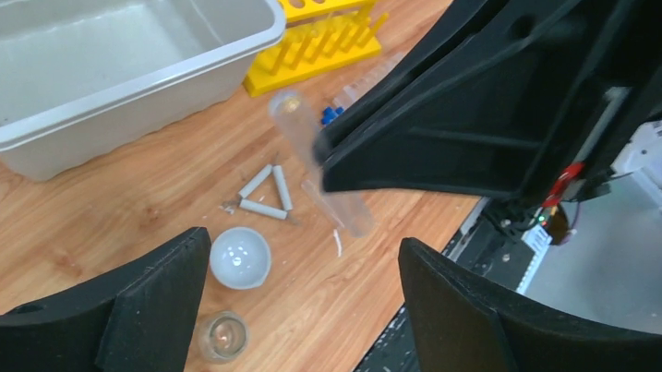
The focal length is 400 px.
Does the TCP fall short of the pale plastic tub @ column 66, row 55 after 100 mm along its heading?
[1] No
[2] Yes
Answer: 2
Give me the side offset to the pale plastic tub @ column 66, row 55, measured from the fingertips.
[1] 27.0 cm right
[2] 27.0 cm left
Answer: 2
